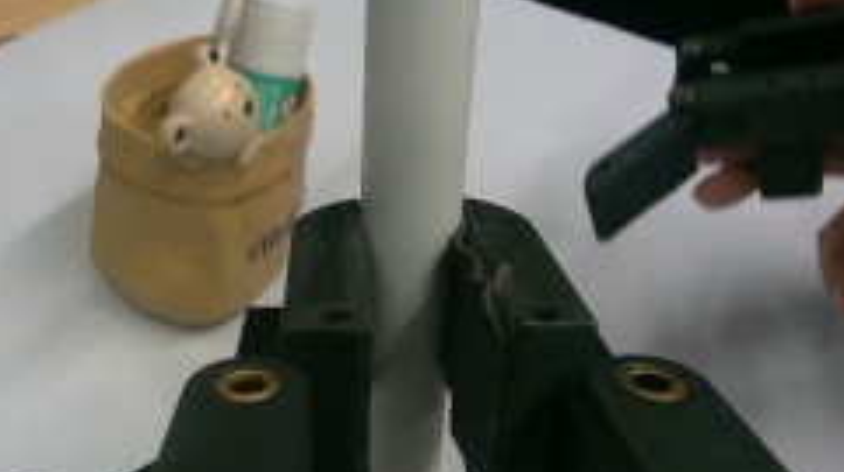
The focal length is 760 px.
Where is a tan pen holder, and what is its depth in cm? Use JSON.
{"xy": [190, 229], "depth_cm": 25.3}
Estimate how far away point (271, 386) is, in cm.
7.2
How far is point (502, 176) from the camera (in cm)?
37.4
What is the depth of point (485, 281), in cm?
8.6
